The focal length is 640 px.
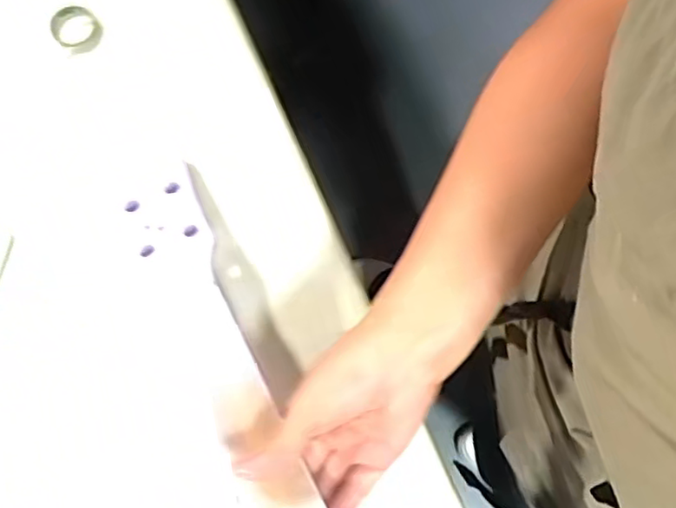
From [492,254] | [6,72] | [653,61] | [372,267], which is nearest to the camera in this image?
[653,61]

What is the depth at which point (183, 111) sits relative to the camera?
53.8cm

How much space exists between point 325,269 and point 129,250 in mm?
136

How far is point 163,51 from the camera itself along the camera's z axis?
0.520 meters

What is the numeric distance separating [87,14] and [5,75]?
0.081 meters

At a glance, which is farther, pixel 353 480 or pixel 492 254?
pixel 353 480

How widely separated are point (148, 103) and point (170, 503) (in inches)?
12.23

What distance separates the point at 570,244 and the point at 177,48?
0.345 m

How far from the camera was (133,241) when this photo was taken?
43.1 centimetres

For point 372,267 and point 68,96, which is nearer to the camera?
point 68,96

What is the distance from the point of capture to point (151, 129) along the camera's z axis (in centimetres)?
53.3

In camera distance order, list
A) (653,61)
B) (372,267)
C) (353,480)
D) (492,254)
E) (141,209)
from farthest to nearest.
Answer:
(372,267)
(141,209)
(353,480)
(492,254)
(653,61)

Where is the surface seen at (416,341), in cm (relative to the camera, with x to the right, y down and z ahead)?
(4.1, 4.6, 33.4)

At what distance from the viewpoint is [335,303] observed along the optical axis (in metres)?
0.457

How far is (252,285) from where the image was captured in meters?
0.455

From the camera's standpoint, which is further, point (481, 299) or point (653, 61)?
point (481, 299)

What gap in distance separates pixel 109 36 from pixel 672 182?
17.38 inches

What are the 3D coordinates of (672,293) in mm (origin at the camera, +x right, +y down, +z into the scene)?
(106, 13, 200)

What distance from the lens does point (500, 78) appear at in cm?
35.2

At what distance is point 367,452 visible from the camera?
1.207 ft

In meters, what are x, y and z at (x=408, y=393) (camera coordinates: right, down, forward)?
(0.037, 0.074, 0.339)

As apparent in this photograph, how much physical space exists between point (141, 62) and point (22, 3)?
0.099 m

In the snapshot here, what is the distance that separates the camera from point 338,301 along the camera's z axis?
1.501ft
